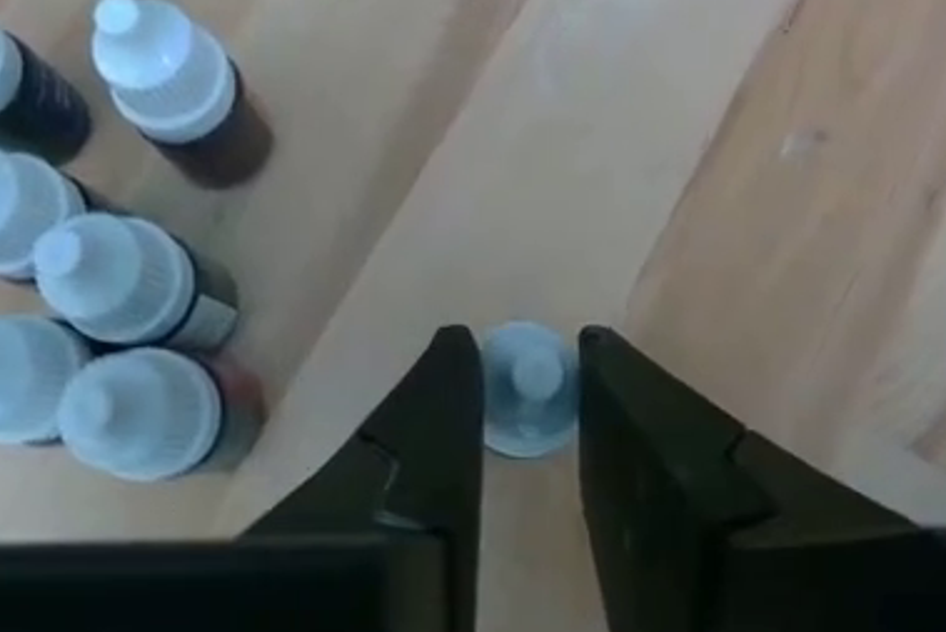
Give the horizontal direction the cap at column 138, row 405 has to move in to be centred in the image.
Options: right | left
Answer: right
Does the width of the cap at column 138, row 405 fall short of 1.2 in?
Options: No | Yes
Answer: Yes
